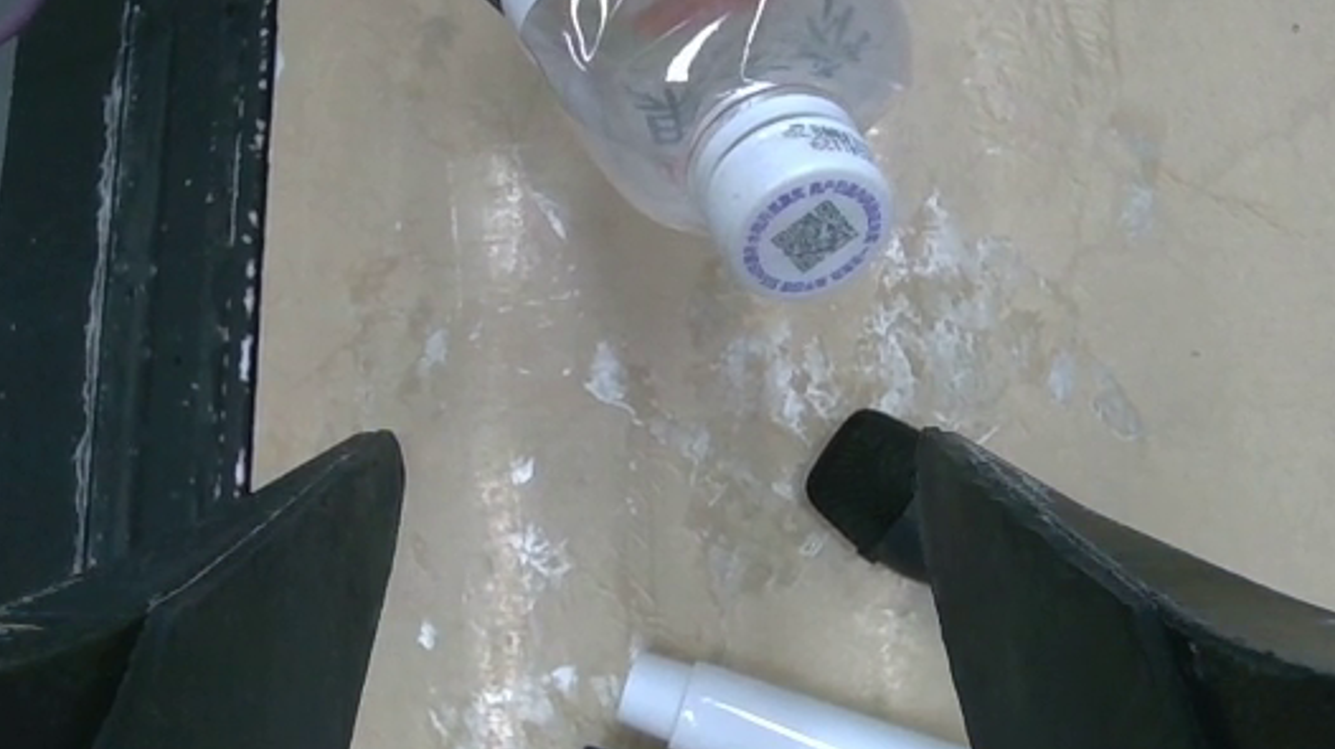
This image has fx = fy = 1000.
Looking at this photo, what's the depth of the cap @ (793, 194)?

Maybe 15 cm.

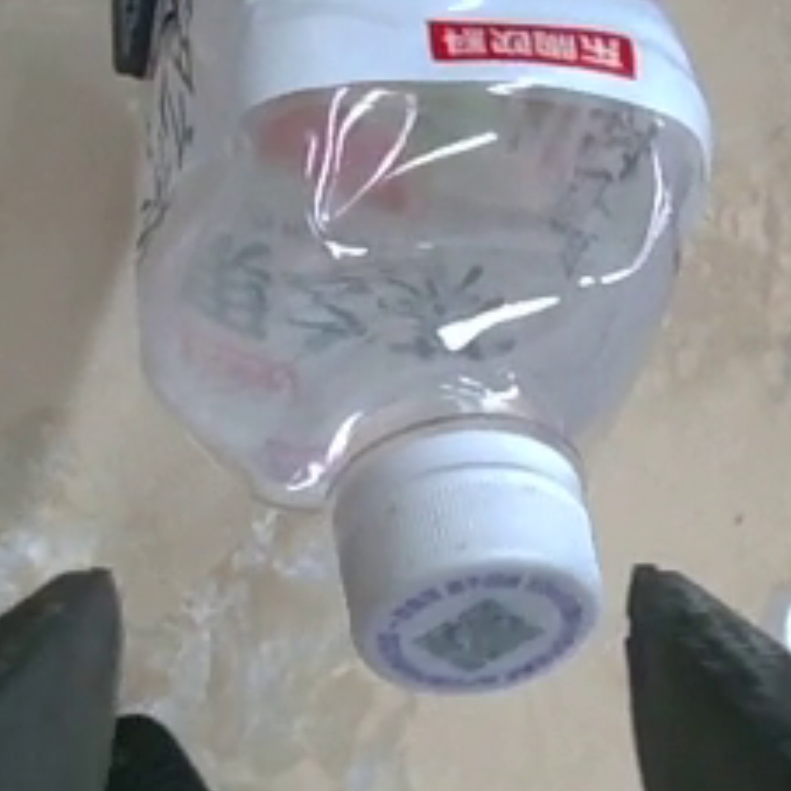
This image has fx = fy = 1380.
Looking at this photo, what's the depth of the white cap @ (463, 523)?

Maybe 15 cm.

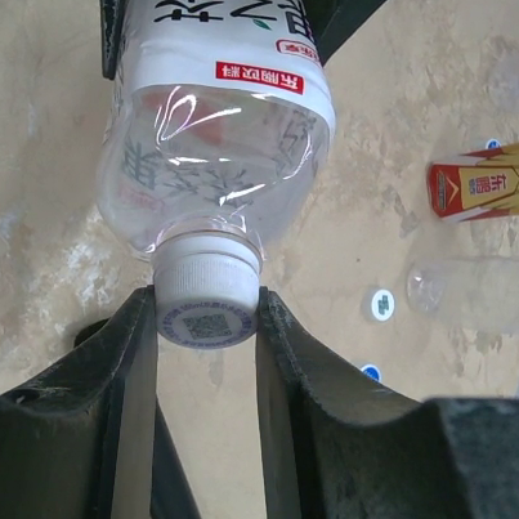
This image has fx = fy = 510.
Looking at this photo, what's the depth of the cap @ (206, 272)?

Maybe 13 cm.

